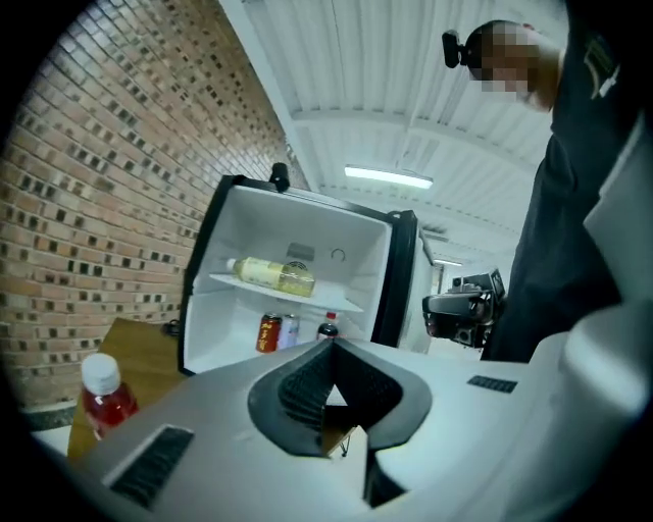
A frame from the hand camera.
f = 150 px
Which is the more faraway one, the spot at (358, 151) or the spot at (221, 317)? spot at (358, 151)
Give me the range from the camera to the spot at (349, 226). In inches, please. 14.8
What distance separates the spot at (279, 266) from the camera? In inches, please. 14.3
